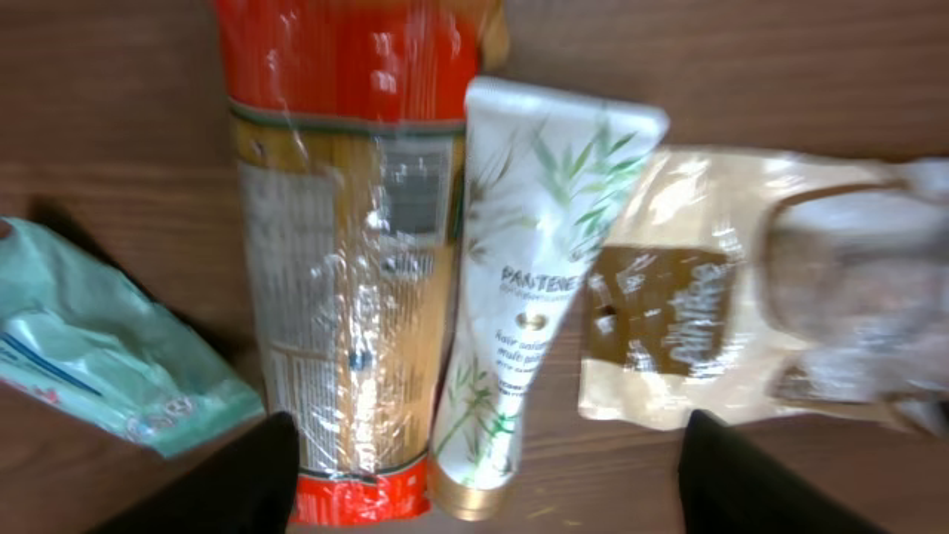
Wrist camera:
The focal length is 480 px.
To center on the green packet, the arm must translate left.
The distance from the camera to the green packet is 20.6 cm.
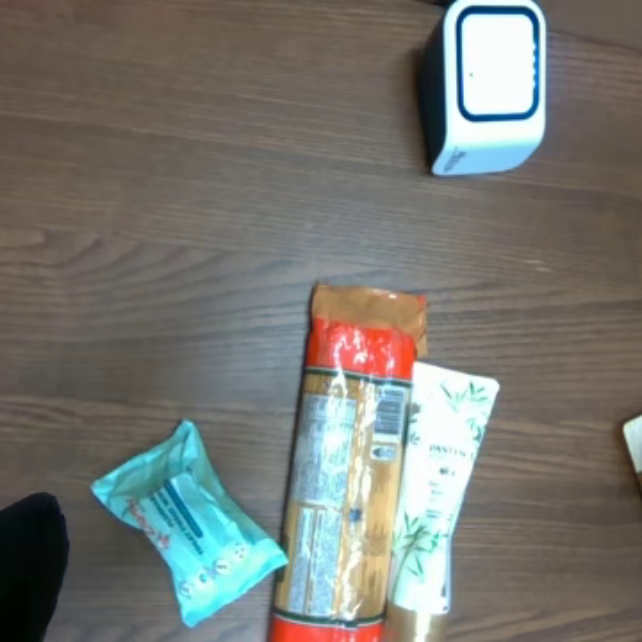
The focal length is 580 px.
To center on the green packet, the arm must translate left.
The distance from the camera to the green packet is 40.4 cm.
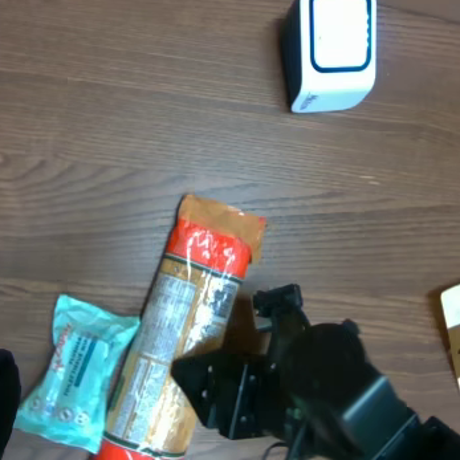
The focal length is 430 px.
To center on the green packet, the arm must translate left.
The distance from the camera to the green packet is 40.0 cm.
